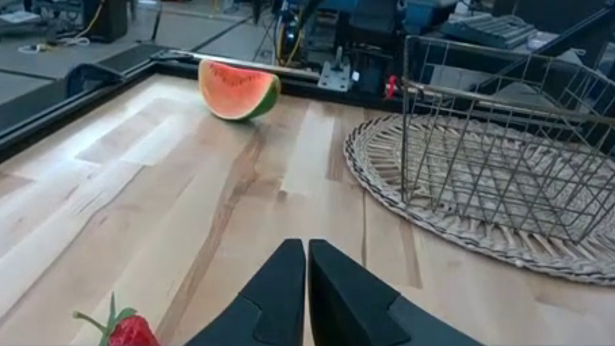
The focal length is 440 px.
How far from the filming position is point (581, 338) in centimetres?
28.5

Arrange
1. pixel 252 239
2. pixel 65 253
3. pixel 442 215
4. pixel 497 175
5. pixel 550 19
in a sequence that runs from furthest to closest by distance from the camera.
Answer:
pixel 550 19 → pixel 497 175 → pixel 442 215 → pixel 252 239 → pixel 65 253

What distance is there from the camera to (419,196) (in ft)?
1.286

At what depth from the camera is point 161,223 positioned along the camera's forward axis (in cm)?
30.4

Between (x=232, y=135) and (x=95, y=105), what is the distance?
0.521ft

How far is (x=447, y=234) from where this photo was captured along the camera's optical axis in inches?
13.81

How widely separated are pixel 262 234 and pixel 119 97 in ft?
0.849

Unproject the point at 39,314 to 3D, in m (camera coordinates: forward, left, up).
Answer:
(0.225, 0.146, -0.077)

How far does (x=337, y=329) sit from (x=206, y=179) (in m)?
0.295

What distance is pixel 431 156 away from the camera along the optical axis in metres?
0.461

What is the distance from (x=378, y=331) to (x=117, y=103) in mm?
440

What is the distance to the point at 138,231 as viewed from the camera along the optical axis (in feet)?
0.957

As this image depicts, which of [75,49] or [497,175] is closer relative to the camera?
[497,175]

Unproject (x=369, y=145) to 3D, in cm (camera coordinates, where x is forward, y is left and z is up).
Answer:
(45.4, -6.1, 2.7)

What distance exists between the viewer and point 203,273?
272 millimetres

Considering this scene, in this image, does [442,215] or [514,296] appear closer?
[514,296]

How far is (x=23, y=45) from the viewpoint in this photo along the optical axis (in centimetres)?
251.8

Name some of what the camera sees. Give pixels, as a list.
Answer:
- strawberry (130, 330)
